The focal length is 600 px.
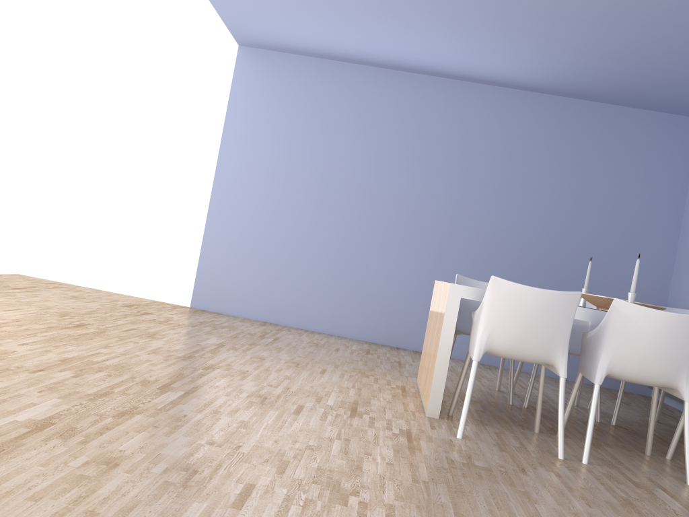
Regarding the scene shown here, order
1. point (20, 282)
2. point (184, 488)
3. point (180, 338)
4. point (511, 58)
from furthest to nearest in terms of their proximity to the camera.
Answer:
point (20, 282) → point (511, 58) → point (180, 338) → point (184, 488)

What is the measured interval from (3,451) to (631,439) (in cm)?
329

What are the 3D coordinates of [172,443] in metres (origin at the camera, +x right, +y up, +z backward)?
(-0.59, -0.64, -2.06)

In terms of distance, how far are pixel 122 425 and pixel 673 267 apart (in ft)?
17.5

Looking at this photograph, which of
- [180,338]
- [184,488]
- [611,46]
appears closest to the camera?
[184,488]

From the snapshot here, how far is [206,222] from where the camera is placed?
6034 mm

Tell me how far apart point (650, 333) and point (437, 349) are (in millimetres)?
1037

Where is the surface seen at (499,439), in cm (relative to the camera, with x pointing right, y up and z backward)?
(77, -90, -295)

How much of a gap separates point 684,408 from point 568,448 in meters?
0.58

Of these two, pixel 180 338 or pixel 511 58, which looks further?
pixel 511 58

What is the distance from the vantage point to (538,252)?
5.79 metres

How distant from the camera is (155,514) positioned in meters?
1.53

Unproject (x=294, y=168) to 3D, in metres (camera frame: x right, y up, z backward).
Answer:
(-0.50, 0.90, -5.98)

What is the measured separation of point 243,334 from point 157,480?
10.3 ft

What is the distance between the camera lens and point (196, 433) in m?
2.21

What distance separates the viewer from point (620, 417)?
4.24 meters

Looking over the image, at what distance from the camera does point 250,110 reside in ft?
19.8

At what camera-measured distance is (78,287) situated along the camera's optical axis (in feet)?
19.5

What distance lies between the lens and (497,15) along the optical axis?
4.34 m

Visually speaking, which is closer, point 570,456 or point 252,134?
point 570,456

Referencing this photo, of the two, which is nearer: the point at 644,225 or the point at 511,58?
the point at 511,58

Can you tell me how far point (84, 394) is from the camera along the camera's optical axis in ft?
8.02

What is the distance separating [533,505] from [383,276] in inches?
152
